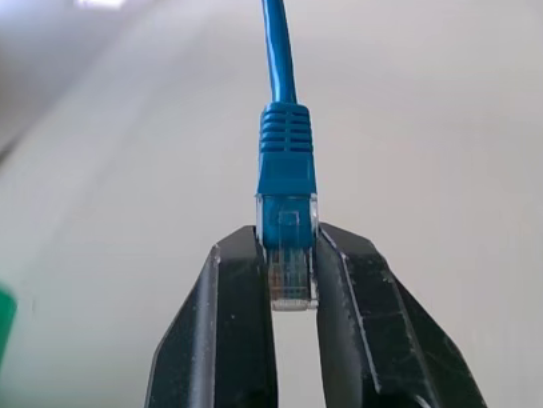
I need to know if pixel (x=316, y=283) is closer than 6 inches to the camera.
Yep
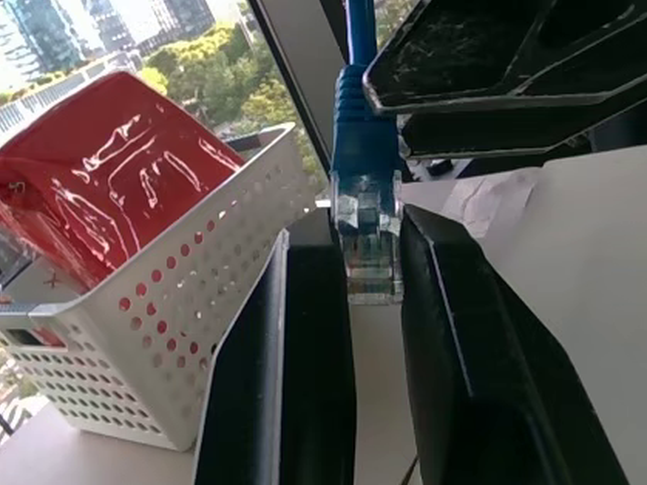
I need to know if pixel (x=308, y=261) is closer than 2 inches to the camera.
Nope
